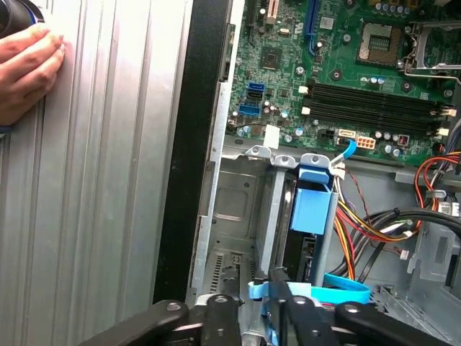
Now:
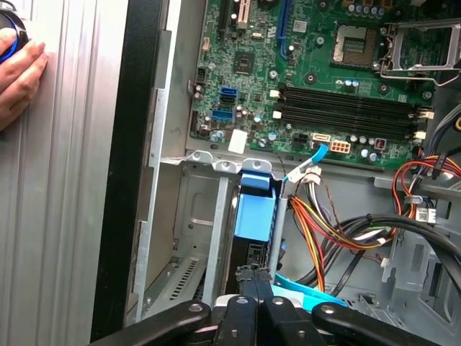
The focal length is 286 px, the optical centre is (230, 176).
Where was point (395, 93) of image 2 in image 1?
[418, 91]
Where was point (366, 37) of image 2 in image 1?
[391, 36]
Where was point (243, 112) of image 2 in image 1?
[271, 108]
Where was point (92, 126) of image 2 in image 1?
[112, 120]
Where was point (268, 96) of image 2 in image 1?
[295, 92]
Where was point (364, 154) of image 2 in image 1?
[387, 150]
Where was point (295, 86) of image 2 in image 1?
[321, 83]
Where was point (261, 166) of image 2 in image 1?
[319, 161]
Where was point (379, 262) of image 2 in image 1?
[399, 254]
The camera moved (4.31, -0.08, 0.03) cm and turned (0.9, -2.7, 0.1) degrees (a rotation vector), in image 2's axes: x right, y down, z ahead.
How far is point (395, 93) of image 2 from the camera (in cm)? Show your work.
Same point in image 1: (418, 91)
Lens distortion: small
Without the rotation = (418, 91) rotated by (-0.9, 2.7, -0.1) degrees = (437, 93)
Shift in x = 437 − 395 = 42 px
Pixels from centre = 437 − 230 = 207 px
Depth = (focal length × move right − pixels from centre × move ahead) / shift = (286 × 4.31 − 207 × 0.03) / 42 = (1232.66 − 6.21) / 42 = 1226.45 / 42 = 29.2 cm
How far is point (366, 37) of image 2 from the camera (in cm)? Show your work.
Same point in image 1: (391, 36)
Lens distortion: small
Without the rotation = (391, 36) rotated by (-0.9, 2.7, -0.1) degrees = (408, 37)
Shift in x = 408 − 366 = 42 px
Pixels from centre = 408 − 230 = 178 px
Depth = (focal length × move right − pixels from centre × move ahead) / shift = (286 × 4.31 − 178 × 0.03) / 42 = (1232.66 − 5.34) / 42 = 1227.32 / 42 = 29.2 cm
